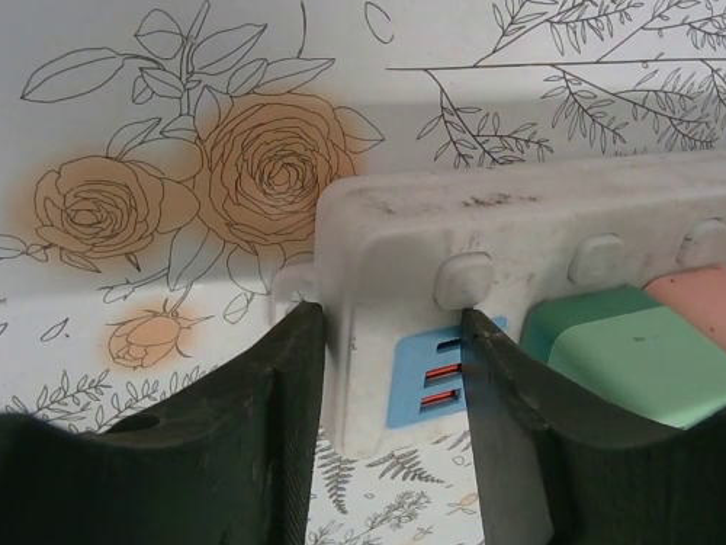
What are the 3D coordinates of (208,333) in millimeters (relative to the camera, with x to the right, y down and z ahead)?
(-43, 17, 161)

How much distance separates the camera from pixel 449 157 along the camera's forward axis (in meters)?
0.16

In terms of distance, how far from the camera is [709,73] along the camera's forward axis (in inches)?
6.83

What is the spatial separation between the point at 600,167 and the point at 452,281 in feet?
0.22

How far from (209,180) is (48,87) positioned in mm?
38

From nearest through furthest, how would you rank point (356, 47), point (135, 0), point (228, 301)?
1. point (135, 0)
2. point (356, 47)
3. point (228, 301)

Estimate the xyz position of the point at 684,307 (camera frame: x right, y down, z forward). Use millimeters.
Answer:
(92, 10, 158)

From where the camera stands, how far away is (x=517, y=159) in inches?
6.52

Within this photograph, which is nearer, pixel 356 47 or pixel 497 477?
pixel 497 477

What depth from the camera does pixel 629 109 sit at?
6.70 inches

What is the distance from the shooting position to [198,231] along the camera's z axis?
0.14 metres

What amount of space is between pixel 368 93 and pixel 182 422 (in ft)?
0.30

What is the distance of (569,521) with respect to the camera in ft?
0.19

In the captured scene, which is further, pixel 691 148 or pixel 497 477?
pixel 691 148

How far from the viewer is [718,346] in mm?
142

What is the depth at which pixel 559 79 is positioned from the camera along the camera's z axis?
0.15m

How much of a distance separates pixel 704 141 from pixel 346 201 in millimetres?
137

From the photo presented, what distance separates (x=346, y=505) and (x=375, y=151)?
0.15 metres

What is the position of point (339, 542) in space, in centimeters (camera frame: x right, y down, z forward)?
(-1.0, 11.3, 24.3)

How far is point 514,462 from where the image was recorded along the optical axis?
0.255ft

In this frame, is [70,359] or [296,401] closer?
[296,401]

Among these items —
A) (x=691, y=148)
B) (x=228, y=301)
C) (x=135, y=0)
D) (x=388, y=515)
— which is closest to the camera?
(x=135, y=0)

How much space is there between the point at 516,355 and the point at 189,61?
3.55 inches
